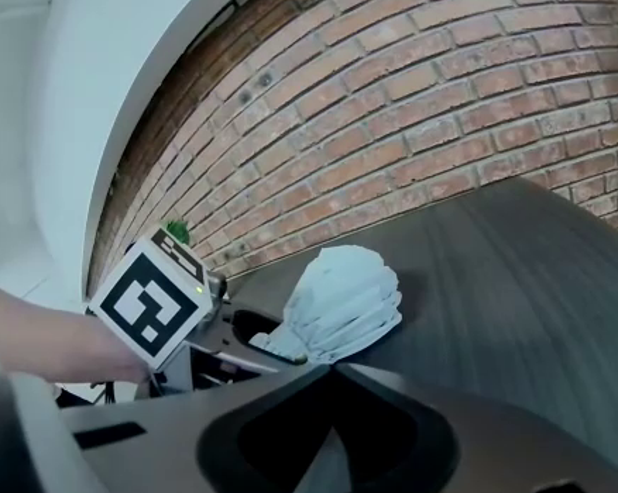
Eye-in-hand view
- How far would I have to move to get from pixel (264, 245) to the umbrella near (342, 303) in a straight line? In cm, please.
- roughly 53.8 cm
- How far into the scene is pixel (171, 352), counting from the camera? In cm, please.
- roughly 13.3 cm
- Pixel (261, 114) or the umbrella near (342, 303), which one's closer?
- the umbrella near (342, 303)
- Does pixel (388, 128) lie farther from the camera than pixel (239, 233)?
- no
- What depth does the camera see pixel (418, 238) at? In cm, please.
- roughly 35.3 cm
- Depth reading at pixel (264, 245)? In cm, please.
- roughly 70.1 cm
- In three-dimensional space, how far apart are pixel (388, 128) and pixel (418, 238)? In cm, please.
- roughly 25.6 cm
